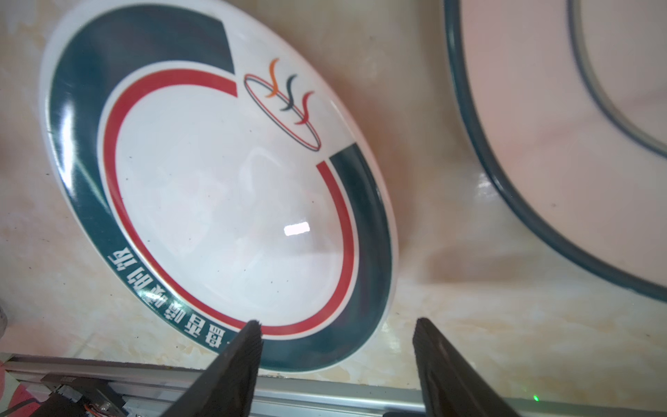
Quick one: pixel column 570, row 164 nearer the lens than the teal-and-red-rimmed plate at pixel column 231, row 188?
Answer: Yes.
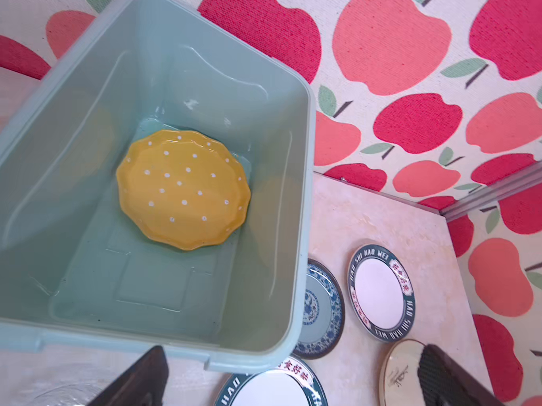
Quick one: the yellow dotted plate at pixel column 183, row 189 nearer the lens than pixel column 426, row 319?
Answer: Yes.
